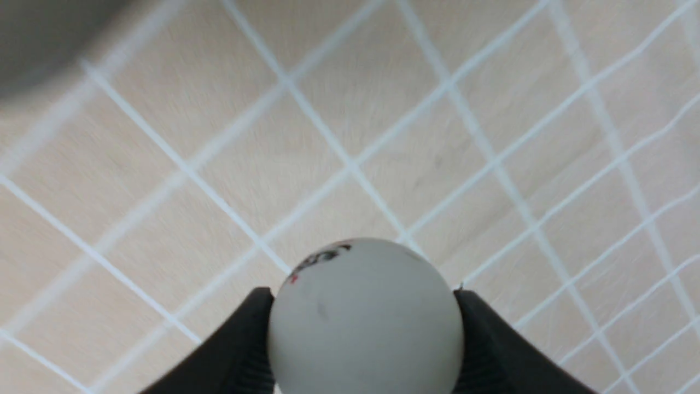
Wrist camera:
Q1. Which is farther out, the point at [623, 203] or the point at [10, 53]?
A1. point at [623, 203]

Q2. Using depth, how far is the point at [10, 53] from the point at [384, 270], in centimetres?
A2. 12.9

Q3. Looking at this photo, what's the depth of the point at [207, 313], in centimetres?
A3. 19.5

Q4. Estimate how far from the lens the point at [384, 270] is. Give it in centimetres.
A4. 9.9

